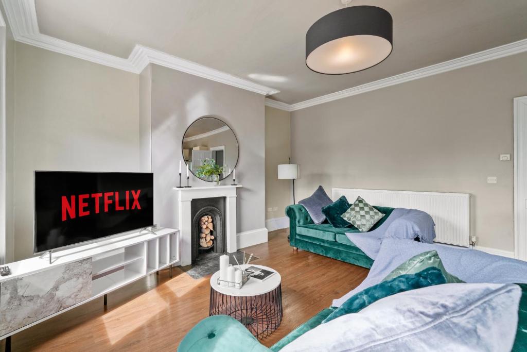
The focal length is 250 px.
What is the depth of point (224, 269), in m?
1.975
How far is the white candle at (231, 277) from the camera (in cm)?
190.0
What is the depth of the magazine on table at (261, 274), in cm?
209.0
